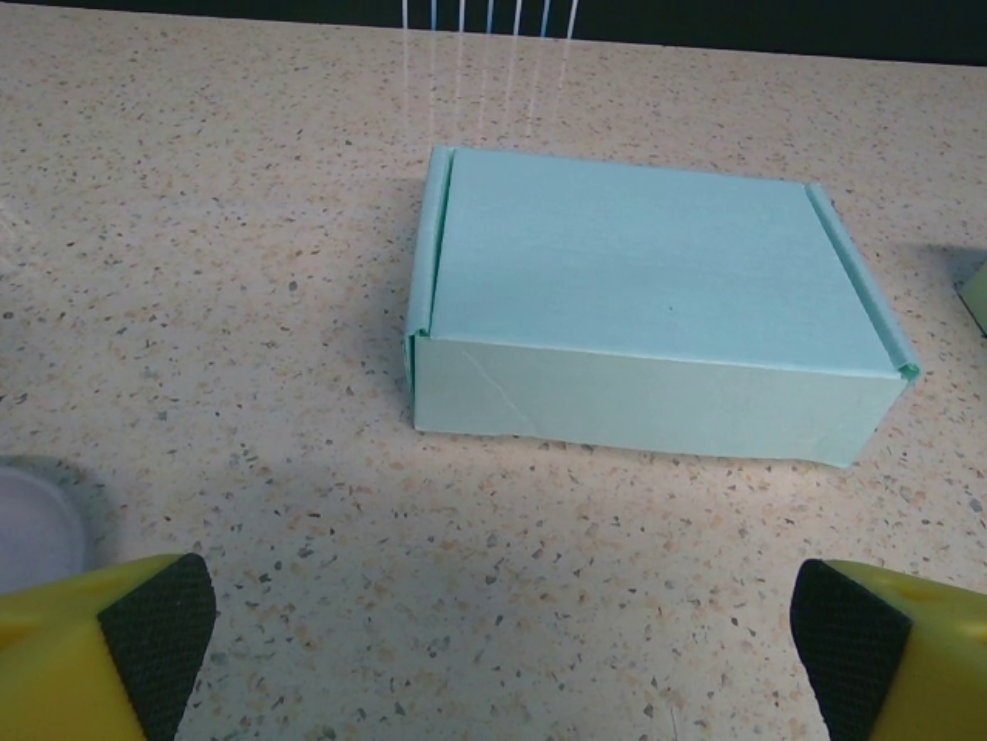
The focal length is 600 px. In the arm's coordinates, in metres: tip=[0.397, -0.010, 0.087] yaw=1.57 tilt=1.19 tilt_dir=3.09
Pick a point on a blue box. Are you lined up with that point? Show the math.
Blue box: pixel (648, 301)
Spot straight below the gripper: (469, 702)
Error right in the picture: about 0.049 m
Error up in the picture: about 0.102 m
Picture right, in the arm's axes = (cos(yaw), sin(yaw)) = (cos(1.57), sin(1.57)) = (0.001, 1.000)
Picture up, in the arm's axes = (-sin(yaw), cos(yaw)) = (-1.000, 0.001)
Move = error right * picture right + error up * picture up = 0.049 * (0.001, 1.000) + 0.102 * (-1.000, 0.001) = (-0.102, 0.049) m
Goal = tip + move = (0.397, -0.010) + (-0.102, 0.049) = (0.295, 0.039) m
Length of the move = sqrt((-0.102)^2 + 0.049^2) = 0.113 m
Lined up (within 0.02 m)? 0.113 >= 0.02, so no
